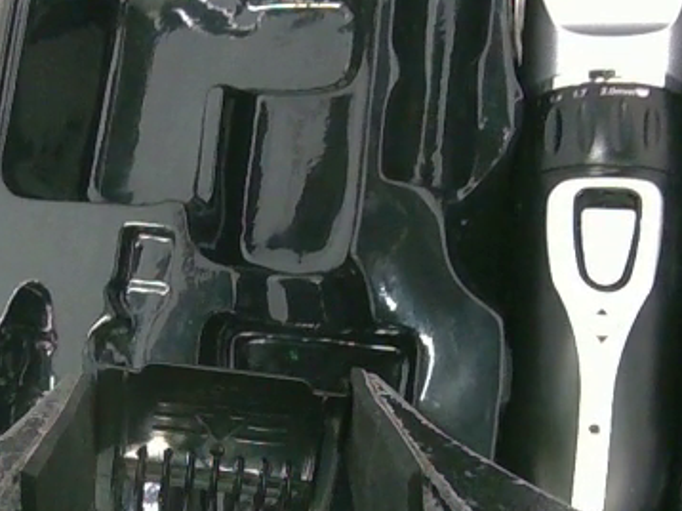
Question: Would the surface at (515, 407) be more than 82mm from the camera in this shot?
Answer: Yes.

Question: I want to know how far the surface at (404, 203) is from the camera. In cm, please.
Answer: 18.2cm.

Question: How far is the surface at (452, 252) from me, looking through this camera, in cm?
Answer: 17.9cm.

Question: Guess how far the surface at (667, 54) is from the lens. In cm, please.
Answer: 18.4cm.

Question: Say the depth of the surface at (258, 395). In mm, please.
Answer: 136mm.

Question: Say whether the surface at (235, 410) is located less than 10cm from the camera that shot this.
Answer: No.

